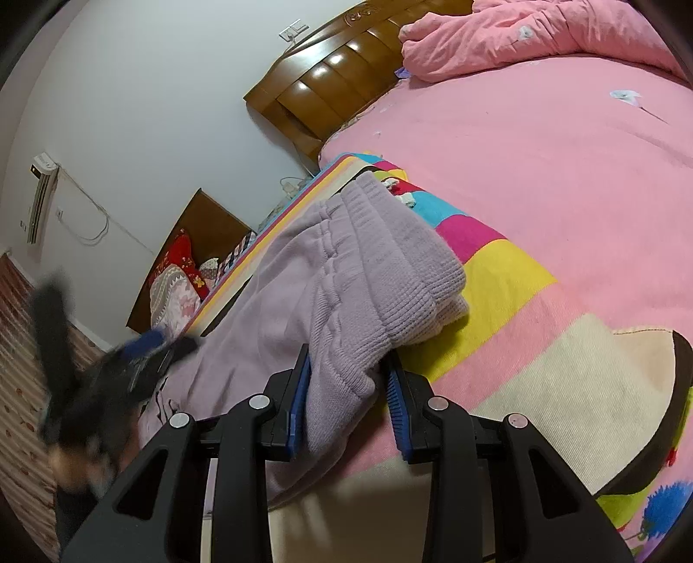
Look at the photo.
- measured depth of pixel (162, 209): 141 cm
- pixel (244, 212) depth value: 158 cm
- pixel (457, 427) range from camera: 6 cm
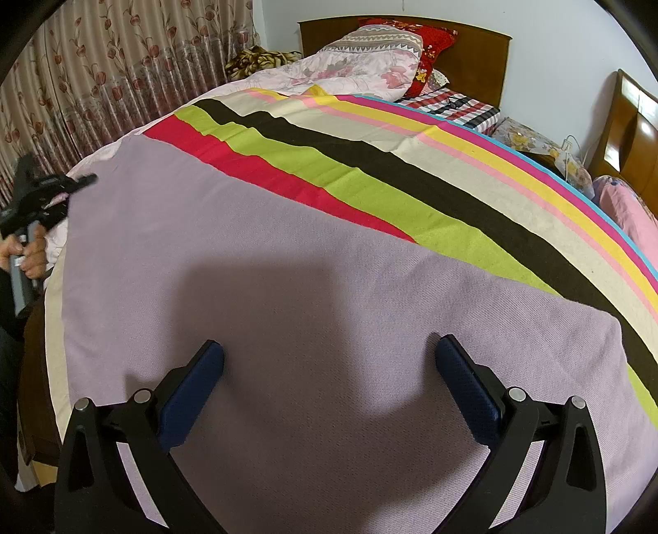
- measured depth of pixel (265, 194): 18 cm
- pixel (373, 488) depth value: 7 cm
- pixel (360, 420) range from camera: 9 cm
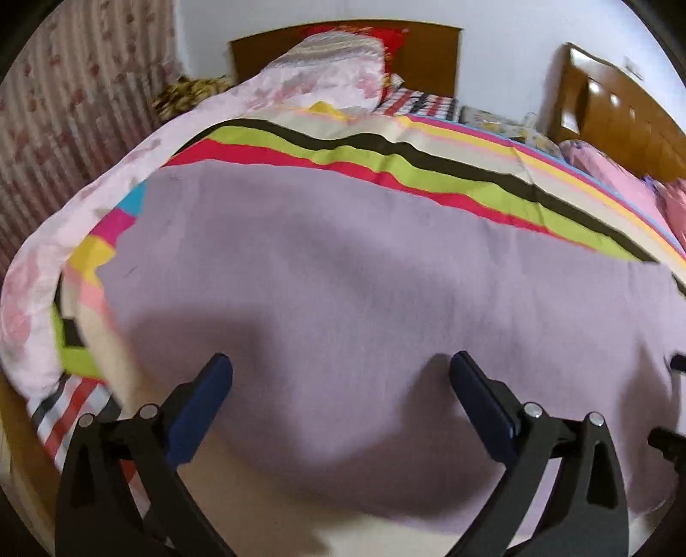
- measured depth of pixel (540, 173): 26 cm
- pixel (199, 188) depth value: 20 cm
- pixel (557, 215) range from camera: 21 cm
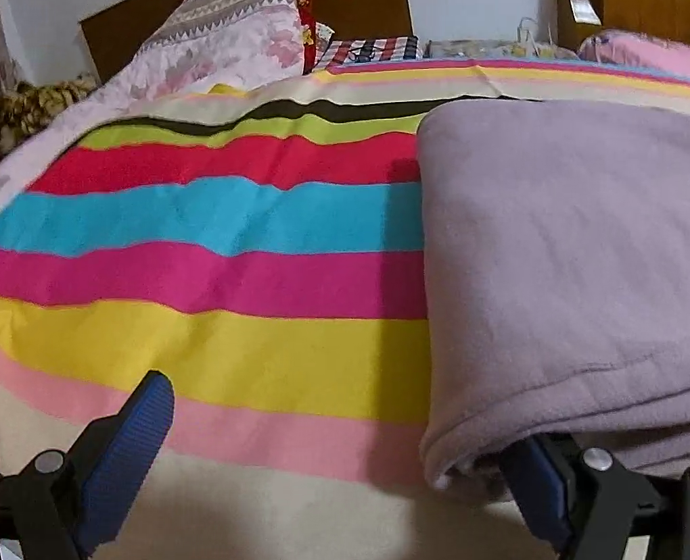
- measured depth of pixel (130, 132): 34 cm
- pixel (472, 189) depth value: 15 cm
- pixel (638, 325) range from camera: 9 cm
